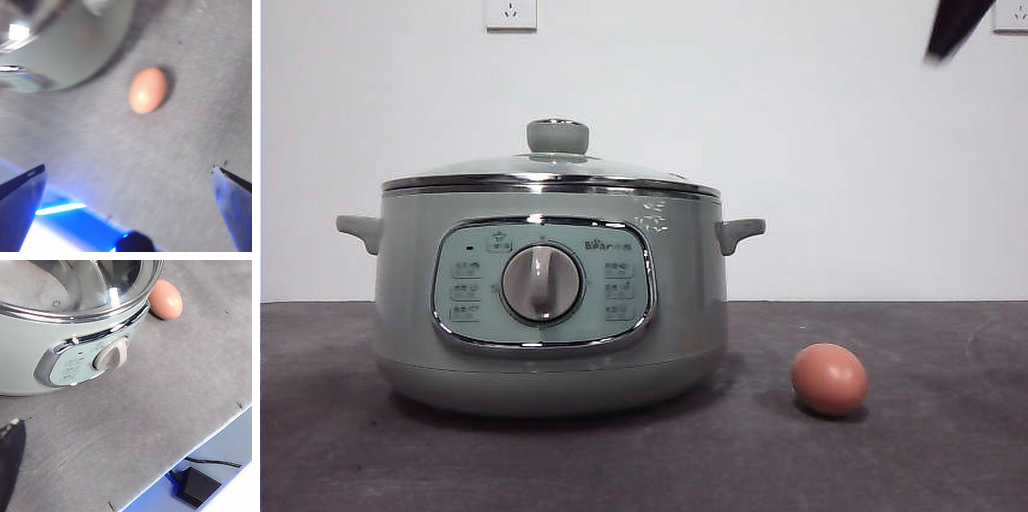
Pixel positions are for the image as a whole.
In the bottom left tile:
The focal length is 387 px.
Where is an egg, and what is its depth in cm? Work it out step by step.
Pixel: (167, 299)
Endpoints: (158, 317), (175, 287)
Size in the image = sqrt((175 - 158)^2 + (317 - 287)^2) = 34 px
Actual size ≈ 4.7 cm
Depth = focal length * actual size / size in the image = 387 * 4.7 / 34 = 53.5 cm
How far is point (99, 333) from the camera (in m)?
0.318
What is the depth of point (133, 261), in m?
0.389
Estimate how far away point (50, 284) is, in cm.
45.7
